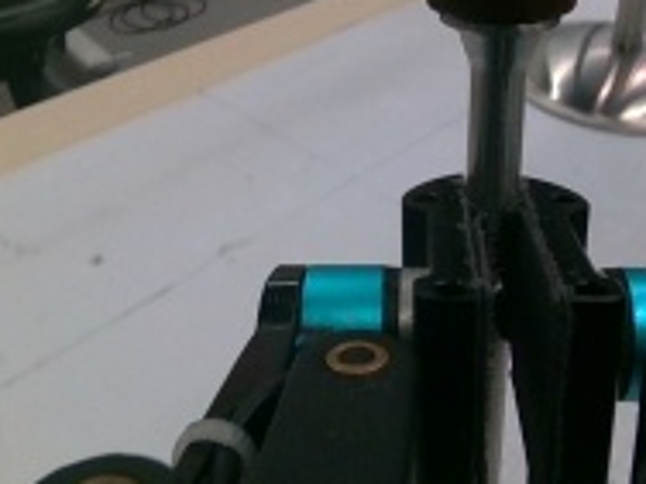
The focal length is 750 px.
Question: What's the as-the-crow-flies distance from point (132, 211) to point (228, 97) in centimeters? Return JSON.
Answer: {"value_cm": 11.1}

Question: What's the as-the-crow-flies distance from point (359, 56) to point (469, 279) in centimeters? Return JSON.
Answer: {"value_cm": 41.8}

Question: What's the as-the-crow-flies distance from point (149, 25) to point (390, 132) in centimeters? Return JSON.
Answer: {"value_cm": 180.1}

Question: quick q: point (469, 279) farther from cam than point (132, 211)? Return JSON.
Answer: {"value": false}

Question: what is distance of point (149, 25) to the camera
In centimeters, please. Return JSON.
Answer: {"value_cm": 205.8}

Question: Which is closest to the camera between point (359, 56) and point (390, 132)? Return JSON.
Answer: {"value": "point (390, 132)"}

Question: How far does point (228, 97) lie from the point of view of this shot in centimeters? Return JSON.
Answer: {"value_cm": 44.5}

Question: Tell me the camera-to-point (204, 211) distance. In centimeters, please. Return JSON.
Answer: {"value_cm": 36.3}

